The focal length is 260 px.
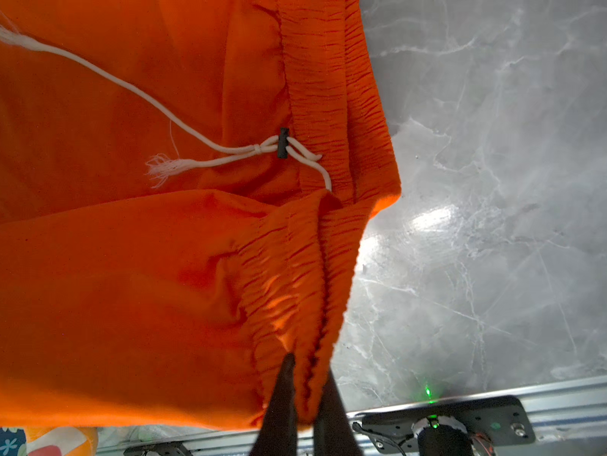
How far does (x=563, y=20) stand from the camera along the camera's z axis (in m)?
0.158

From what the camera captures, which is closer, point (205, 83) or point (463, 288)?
point (205, 83)

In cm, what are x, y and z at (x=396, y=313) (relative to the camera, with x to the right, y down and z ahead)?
(10.4, 8.9, 28.6)

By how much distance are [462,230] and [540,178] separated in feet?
0.215

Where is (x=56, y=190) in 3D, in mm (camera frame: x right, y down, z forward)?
(-263, -38, 269)

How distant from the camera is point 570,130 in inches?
7.18

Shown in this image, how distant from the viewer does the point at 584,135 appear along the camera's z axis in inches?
7.16

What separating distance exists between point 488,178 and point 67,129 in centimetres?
39.4

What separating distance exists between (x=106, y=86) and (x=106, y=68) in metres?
0.015

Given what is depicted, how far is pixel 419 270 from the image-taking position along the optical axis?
0.257 m

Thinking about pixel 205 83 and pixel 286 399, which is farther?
pixel 205 83

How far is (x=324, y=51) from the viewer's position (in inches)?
7.01

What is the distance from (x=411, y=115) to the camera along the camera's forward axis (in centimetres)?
19.8

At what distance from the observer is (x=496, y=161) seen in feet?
0.659

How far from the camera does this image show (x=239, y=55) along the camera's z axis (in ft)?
0.618

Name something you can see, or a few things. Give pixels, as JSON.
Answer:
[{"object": "gathered waistband", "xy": [316, 276]}]

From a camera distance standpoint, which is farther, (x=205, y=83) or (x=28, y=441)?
(x=28, y=441)

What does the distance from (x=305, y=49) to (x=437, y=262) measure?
0.693 feet
